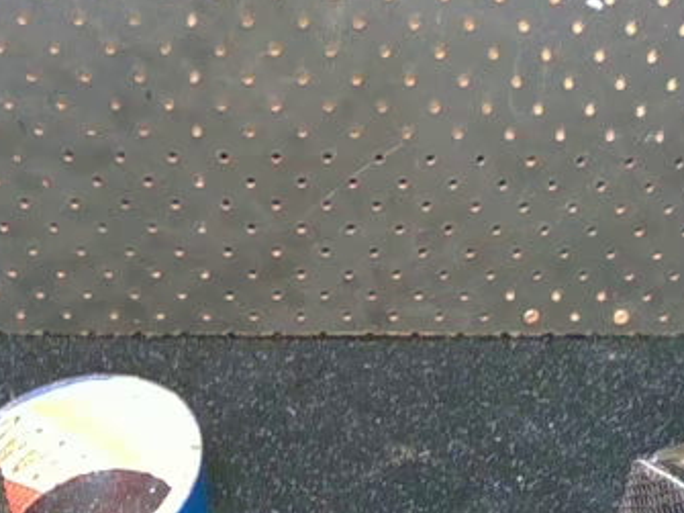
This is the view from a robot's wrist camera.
### Tell me how far into the scene the pegboard located at (x=321, y=119) sits, measured from the camera.
(A) 16.4 centimetres (B) 32.3 centimetres
B

### Gripper needs to go left or right to reach the tape roll located at (x=86, y=495)?
(A) left (B) right
A

